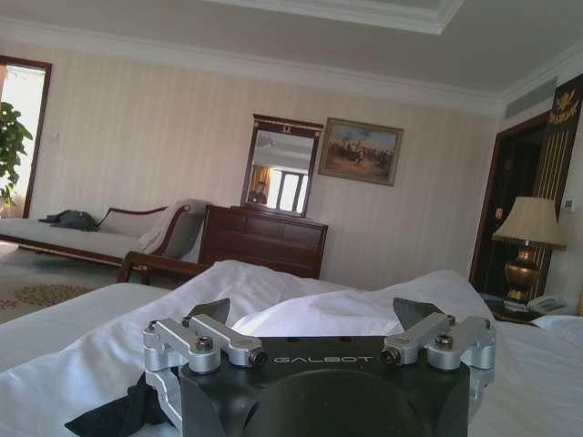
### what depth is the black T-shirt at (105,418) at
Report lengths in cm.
46.0

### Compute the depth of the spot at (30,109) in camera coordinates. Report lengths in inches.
167.0

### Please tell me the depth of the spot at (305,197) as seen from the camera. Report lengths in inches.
147.3

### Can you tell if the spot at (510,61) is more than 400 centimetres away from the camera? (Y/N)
N.

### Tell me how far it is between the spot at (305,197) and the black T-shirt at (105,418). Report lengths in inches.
131.6

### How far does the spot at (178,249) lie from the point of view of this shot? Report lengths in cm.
335.8

